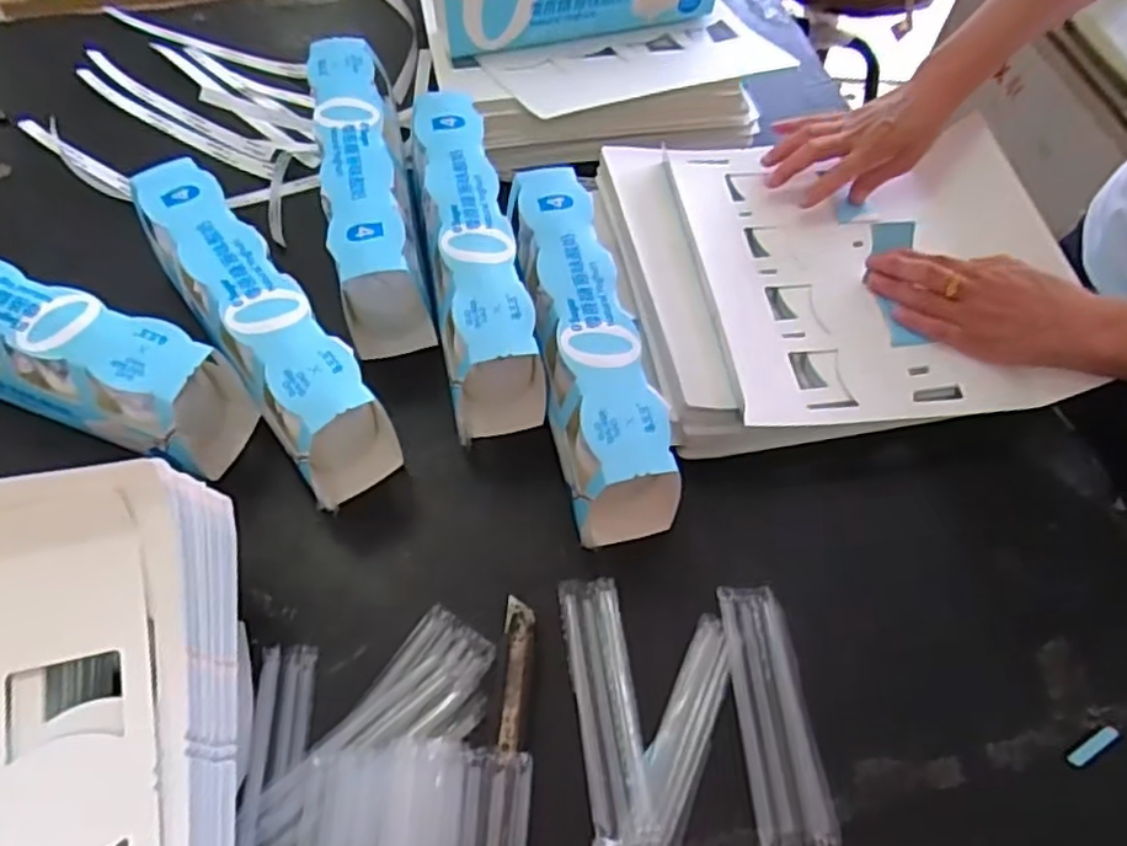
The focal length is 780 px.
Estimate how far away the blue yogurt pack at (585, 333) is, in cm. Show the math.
Opposite edges: (544, 167), (637, 540)
Actual size ≈ 28.0 cm
Size in pixels = sqrt((637 - 544)^2 + (540 - 167)^2) = 384 px
Distance from the camera = focal length * actual size / size in pixels = 780 * 28.0 / 384 = 56.9 cm
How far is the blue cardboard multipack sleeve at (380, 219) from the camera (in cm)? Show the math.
Opposite edges: (335, 37), (393, 357)
Actual size ≈ 26.7 cm
Size in pixels = sqrt((393 - 335)^2 + (357 - 37)^2) = 325 px
Distance from the camera = focal length * actual size / size in pixels = 780 * 26.7 / 325 = 64.1 cm
